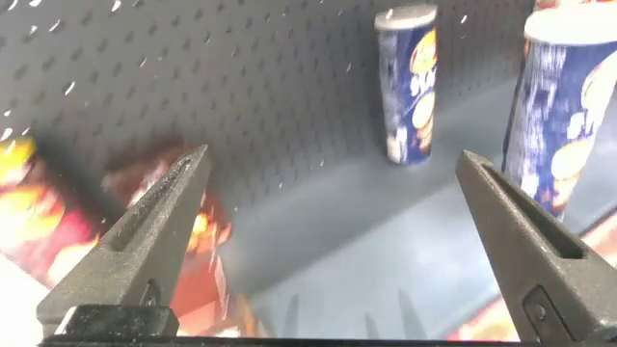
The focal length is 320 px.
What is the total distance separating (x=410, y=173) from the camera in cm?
46.8

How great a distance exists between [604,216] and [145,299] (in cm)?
46.9

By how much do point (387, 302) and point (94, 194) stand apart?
34.6 centimetres

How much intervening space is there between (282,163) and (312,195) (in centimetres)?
6.5

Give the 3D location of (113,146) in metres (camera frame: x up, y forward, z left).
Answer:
(0.034, 0.352, 0.222)

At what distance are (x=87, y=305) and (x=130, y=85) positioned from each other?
333mm

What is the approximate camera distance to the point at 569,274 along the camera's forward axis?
0.230 ft

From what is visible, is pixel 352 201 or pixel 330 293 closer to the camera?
pixel 330 293

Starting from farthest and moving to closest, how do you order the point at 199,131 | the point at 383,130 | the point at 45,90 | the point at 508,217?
1. the point at 383,130
2. the point at 199,131
3. the point at 45,90
4. the point at 508,217

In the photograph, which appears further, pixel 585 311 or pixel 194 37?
pixel 194 37

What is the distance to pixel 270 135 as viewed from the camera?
0.435m

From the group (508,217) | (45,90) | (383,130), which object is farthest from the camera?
(383,130)

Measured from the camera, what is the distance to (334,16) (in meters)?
0.402

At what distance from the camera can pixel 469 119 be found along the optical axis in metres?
0.553

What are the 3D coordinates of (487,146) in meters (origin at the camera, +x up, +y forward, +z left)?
(0.045, 0.490, -0.281)

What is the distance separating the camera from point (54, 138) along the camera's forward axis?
1.062 feet

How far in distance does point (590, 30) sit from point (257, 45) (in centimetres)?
31.2

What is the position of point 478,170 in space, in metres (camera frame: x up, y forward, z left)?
(0.002, 0.105, -0.057)

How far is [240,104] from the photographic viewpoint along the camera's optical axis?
0.397 m

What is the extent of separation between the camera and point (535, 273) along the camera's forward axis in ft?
0.255

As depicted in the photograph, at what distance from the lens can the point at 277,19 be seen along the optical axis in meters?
0.371

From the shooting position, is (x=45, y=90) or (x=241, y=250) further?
(x=241, y=250)
